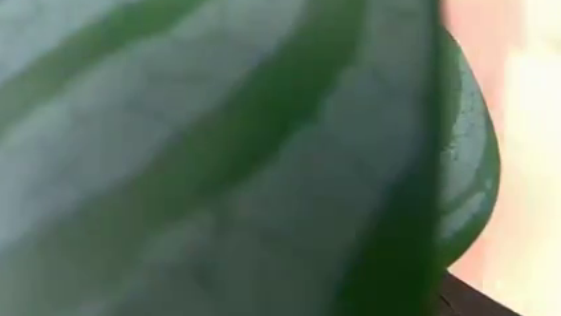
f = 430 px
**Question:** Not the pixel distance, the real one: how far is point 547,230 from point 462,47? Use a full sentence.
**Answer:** In the real scene, point 547,230 and point 462,47 are separated by 10.2 cm, point to point.

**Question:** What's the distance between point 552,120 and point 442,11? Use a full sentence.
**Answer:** From point 552,120 to point 442,11 it is 7.8 cm.

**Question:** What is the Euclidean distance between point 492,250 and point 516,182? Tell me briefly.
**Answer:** Straight-line distance, point 492,250 to point 516,182: 3.7 cm.

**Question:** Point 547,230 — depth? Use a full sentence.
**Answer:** Point 547,230 is at a depth of 20.2 cm.

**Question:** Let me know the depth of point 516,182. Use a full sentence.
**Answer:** Relative to the camera, point 516,182 sits at a depth of 20.6 cm.

